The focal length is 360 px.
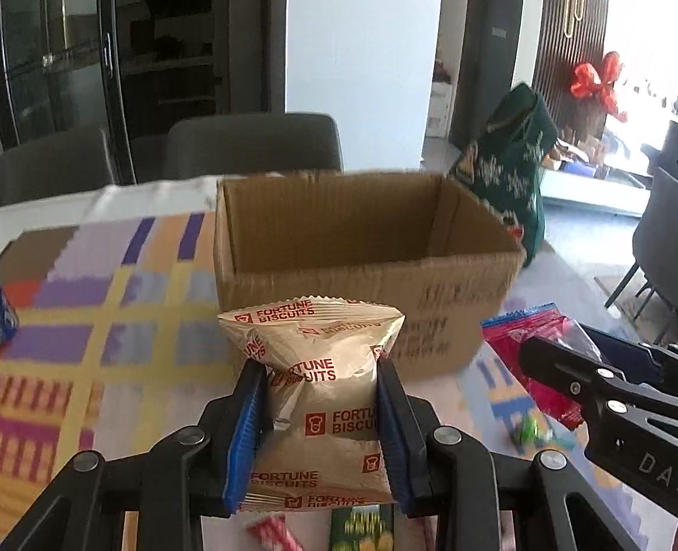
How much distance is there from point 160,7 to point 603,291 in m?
4.17

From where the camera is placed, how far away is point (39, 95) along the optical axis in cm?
109.1

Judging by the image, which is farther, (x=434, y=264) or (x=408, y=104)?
(x=408, y=104)

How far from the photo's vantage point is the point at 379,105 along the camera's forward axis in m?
1.35

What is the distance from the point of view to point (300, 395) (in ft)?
0.33

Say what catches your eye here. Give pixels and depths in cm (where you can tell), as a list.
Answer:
- red pack (284,547): 19.3 cm
- open cardboard box (357,260)

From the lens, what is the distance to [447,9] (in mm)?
2864

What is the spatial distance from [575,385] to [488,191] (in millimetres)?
370

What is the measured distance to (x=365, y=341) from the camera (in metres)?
0.12

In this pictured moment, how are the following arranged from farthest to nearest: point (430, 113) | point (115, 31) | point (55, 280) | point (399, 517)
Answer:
point (430, 113)
point (115, 31)
point (55, 280)
point (399, 517)

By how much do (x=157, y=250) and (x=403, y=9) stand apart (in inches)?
50.24

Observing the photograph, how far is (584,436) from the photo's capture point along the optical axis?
0.923ft

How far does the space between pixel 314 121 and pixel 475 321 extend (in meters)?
0.57

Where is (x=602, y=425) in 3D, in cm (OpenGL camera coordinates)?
(8.9, -4.9, -8.9)

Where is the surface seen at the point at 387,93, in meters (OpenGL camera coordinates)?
(0.206, 0.734, -1.317)

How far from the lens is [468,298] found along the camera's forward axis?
0.877 feet

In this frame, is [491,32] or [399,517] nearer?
[399,517]

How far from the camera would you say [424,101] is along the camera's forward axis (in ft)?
4.46
